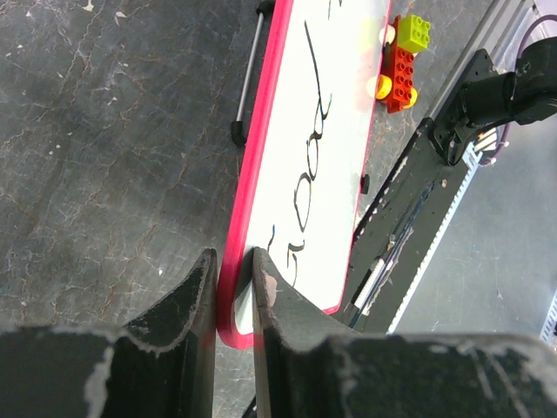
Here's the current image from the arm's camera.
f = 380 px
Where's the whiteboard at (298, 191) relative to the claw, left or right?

right

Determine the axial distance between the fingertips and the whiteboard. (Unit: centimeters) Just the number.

4.4

